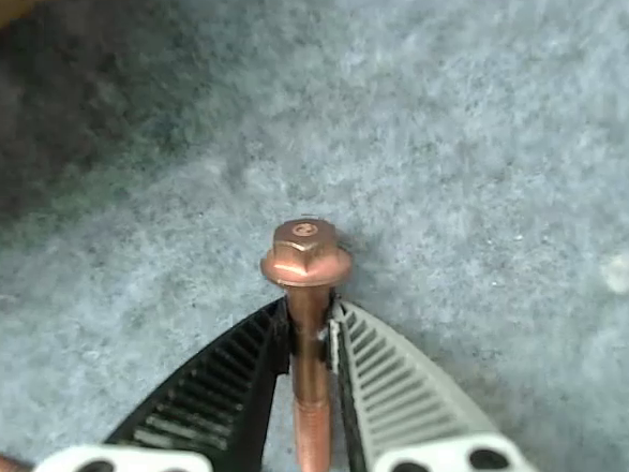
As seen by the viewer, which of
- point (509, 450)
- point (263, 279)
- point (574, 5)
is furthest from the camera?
point (263, 279)

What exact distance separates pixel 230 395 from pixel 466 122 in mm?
76

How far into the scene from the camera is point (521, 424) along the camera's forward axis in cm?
13.4

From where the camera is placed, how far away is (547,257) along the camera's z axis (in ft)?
0.383

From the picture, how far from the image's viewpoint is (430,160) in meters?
0.109

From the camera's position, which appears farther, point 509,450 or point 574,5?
point 574,5

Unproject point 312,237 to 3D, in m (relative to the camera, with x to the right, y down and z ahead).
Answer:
(0.000, 0.000, 0.104)

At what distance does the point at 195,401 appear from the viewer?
92 mm

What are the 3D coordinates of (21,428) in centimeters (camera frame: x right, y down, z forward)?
(-8.5, 5.6, 14.1)

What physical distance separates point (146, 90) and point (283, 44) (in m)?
0.032

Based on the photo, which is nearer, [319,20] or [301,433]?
[319,20]

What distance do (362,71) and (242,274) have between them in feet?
0.183

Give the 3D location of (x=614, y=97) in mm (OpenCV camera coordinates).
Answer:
(64, -30, 103)

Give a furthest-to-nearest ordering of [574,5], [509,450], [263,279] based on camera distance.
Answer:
1. [263,279]
2. [574,5]
3. [509,450]

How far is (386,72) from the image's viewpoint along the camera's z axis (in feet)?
0.338

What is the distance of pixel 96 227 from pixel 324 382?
68 millimetres

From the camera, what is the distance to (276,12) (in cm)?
10.0

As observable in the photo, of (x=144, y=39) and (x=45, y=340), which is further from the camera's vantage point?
(x=45, y=340)

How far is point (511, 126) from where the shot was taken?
106 mm

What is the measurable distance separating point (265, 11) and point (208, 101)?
2.2 cm

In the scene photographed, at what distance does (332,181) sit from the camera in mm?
112

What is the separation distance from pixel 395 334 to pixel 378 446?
0.100 ft

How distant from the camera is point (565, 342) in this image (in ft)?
0.409
